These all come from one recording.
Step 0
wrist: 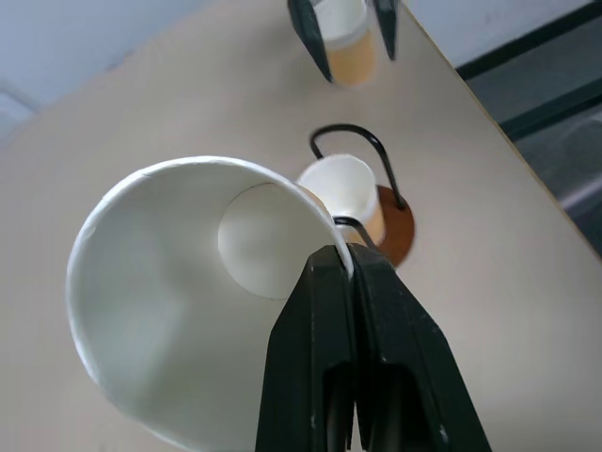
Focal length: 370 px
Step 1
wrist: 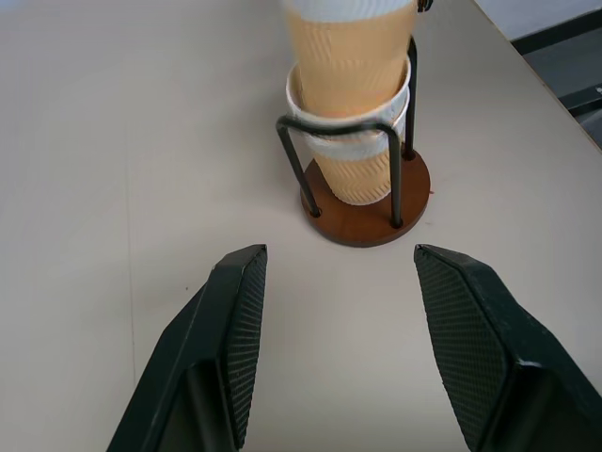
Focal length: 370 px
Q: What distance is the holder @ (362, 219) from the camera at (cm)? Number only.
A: 27.9
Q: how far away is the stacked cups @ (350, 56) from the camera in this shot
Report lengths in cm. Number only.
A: 16.9
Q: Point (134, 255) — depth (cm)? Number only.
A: 33.3
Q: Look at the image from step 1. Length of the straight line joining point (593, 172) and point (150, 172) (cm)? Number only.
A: 37.8
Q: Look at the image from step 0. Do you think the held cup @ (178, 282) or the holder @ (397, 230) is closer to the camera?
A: held cup
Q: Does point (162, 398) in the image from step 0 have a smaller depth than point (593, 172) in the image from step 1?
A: Yes.
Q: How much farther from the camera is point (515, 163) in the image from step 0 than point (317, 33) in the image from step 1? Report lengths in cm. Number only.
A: 19.6
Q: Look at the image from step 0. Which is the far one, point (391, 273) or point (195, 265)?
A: point (195, 265)
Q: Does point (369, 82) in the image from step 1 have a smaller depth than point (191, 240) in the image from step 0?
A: No.
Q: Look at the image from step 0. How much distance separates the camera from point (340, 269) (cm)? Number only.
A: 7.8
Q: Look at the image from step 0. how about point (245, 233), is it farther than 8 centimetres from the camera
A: Yes.
